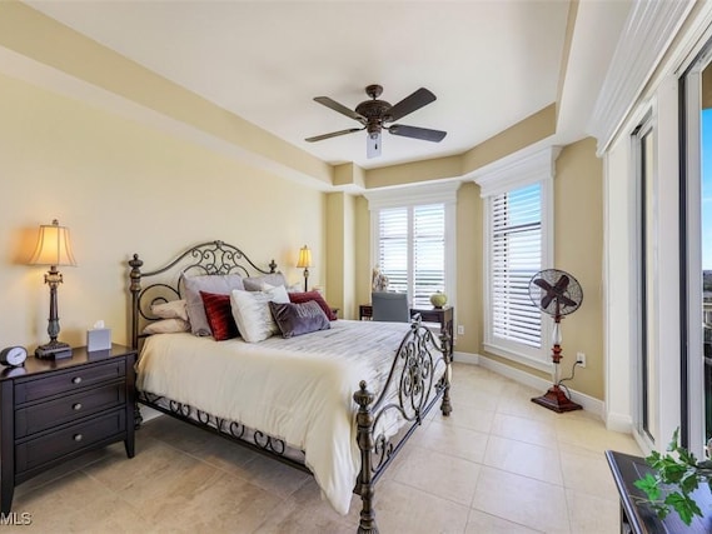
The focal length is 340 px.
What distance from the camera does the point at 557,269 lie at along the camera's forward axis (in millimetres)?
3525

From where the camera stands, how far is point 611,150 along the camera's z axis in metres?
2.88

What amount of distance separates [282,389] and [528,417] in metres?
2.36

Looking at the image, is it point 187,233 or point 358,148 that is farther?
point 358,148

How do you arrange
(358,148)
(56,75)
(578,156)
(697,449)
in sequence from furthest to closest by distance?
(358,148)
(578,156)
(56,75)
(697,449)

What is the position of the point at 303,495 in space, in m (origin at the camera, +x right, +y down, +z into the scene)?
(-0.31, 1.34, 1.97)

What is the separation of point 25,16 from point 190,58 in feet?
2.86

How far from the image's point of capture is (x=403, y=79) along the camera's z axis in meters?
2.68

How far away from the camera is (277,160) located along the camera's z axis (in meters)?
3.78

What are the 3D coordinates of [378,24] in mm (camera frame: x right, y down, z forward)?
(134, -1486, 2081)

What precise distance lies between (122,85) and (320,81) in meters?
1.43

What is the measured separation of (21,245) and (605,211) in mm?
4359

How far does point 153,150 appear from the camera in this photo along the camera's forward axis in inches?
113

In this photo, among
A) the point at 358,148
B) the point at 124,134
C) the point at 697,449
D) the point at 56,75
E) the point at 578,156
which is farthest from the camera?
the point at 358,148

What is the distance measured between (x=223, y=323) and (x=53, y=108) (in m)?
1.89

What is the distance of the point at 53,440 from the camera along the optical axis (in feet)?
6.29

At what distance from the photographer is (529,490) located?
2051 mm

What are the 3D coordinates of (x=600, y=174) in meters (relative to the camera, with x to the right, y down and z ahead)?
(2.17, -0.83, 3.09)

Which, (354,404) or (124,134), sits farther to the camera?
(124,134)

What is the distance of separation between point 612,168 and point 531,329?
6.02 feet

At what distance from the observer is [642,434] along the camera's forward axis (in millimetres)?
2557

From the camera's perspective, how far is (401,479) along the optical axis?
214 cm

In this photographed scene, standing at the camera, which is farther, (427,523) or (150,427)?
(150,427)
